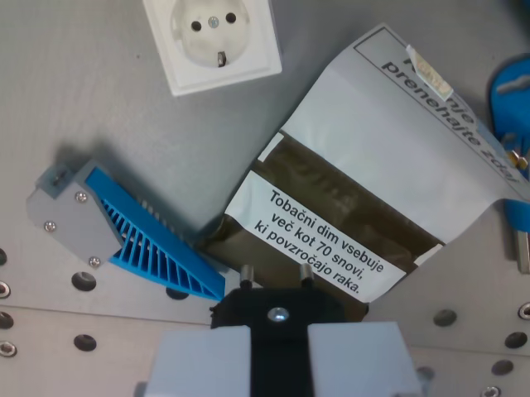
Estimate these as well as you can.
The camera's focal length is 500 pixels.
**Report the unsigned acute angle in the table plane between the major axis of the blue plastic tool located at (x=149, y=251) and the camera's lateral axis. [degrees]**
48

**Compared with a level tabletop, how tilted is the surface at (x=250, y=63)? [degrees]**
3

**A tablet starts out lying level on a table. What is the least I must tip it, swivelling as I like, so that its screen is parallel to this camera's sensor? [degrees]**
26

